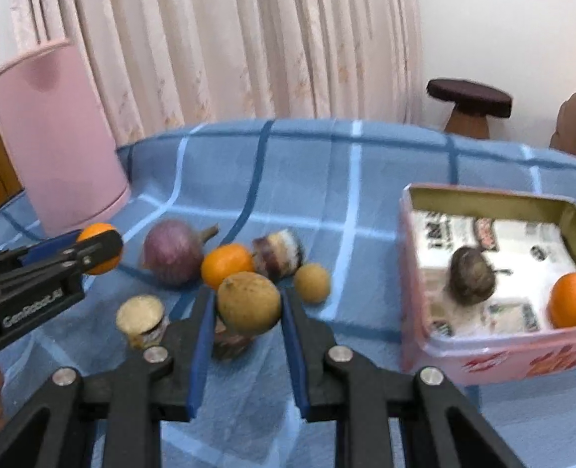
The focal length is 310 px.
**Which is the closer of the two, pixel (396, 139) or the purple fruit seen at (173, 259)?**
The purple fruit seen at (173, 259)

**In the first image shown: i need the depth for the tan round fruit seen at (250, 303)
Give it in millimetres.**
110mm

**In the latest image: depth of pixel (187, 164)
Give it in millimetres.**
351mm

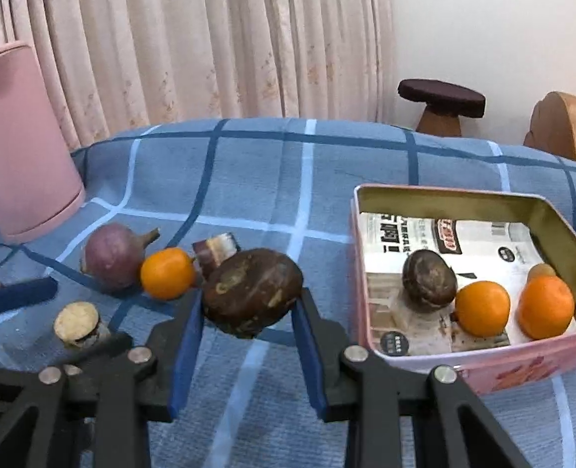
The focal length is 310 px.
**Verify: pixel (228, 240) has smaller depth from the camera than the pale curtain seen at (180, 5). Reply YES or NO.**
YES

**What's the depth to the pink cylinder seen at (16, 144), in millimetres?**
218mm

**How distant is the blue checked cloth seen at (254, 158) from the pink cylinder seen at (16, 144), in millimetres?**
269mm

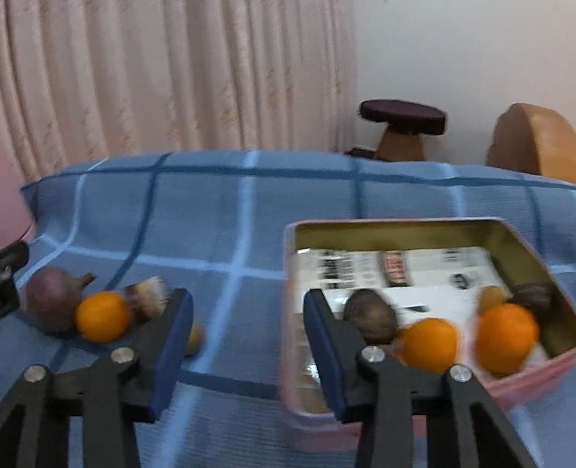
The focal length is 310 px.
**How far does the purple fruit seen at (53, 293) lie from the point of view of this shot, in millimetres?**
164mm

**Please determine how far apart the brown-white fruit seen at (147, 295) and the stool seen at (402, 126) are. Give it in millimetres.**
1959mm

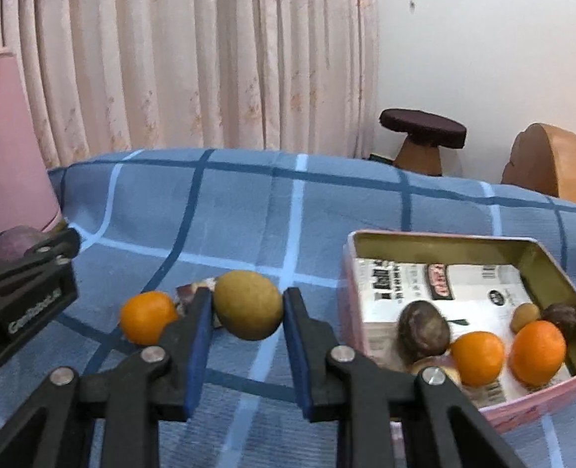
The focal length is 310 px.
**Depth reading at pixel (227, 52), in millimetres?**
1130mm

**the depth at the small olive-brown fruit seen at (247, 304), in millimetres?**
107mm

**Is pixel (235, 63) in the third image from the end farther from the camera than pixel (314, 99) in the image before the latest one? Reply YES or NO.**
NO

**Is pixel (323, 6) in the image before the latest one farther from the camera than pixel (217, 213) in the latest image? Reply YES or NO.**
YES

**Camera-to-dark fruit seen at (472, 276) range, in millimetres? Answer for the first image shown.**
181mm

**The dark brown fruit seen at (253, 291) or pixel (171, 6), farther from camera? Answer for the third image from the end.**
Pixel (171, 6)

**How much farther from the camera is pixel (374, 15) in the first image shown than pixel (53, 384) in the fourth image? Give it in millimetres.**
1477mm

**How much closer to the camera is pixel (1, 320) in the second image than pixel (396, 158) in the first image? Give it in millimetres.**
127mm

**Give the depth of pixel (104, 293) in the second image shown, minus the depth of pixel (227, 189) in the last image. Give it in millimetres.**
-89mm

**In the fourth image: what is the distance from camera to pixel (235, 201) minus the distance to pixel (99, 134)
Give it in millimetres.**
-545mm

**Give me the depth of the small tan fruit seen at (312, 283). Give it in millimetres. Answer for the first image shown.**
206mm

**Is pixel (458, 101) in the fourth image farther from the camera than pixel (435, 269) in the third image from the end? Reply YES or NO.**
YES

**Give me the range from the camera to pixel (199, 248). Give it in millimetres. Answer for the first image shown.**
227mm

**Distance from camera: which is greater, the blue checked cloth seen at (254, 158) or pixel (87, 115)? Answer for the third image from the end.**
Pixel (87, 115)

